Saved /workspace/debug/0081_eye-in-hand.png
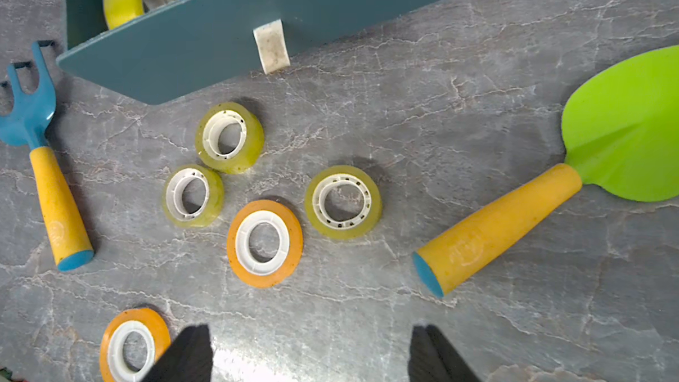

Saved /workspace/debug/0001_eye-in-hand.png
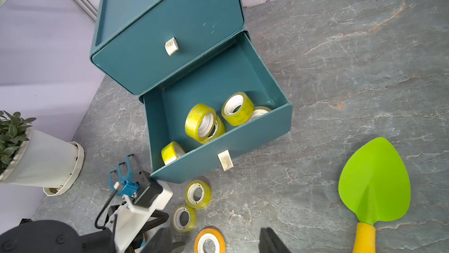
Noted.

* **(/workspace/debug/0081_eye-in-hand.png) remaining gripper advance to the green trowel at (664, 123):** 13.2cm
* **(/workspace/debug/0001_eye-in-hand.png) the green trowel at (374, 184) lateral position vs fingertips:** 21.5cm to the right
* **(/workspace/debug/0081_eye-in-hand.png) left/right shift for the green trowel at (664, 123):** 20.1cm to the right
